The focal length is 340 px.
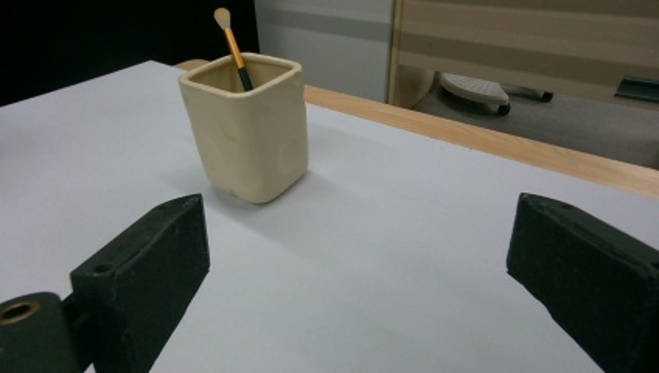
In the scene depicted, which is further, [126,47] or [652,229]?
[126,47]

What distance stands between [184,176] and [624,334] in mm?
348

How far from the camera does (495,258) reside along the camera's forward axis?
25.2cm

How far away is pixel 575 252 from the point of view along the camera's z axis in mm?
72

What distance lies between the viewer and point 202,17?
1427mm

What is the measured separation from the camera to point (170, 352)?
200mm

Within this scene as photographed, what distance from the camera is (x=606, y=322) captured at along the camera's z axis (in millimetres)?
67

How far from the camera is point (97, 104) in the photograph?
489 millimetres

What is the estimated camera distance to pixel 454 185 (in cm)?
32.2

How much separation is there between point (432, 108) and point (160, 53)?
1.33 meters

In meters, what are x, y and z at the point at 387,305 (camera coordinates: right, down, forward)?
(0.039, 0.079, 0.222)

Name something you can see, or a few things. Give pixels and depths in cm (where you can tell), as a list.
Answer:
- cream square cup [247, 137]: 25.1 cm
- small brush [232, 48]

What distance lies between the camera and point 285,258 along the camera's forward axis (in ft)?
0.84

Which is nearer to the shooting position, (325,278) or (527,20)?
(325,278)

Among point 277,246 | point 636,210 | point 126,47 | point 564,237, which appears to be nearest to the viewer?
point 564,237

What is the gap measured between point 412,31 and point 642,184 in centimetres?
118.7

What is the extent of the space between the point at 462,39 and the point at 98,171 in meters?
1.30

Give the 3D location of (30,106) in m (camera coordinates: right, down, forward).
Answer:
(-0.433, -0.116, 0.486)
